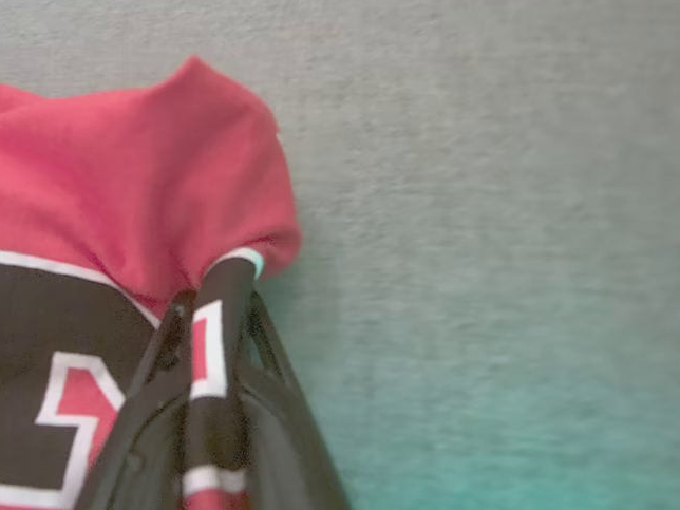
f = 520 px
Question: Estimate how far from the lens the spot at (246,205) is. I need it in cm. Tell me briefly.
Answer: The depth of the spot at (246,205) is 9.9 centimeters.

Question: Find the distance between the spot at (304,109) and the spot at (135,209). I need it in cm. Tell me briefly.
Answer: distance from the spot at (304,109) to the spot at (135,209) is roughly 5.9 centimeters

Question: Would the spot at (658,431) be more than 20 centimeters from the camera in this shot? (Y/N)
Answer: N.

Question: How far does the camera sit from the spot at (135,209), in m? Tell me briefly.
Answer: The distance from the camera to the spot at (135,209) is 0.094 meters.

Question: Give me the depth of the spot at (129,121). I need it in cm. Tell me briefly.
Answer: Measured from the camera, the spot at (129,121) is 9.5 centimeters away.

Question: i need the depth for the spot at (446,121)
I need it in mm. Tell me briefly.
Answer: In camera coordinates, the spot at (446,121) has a depth of 131 millimeters.

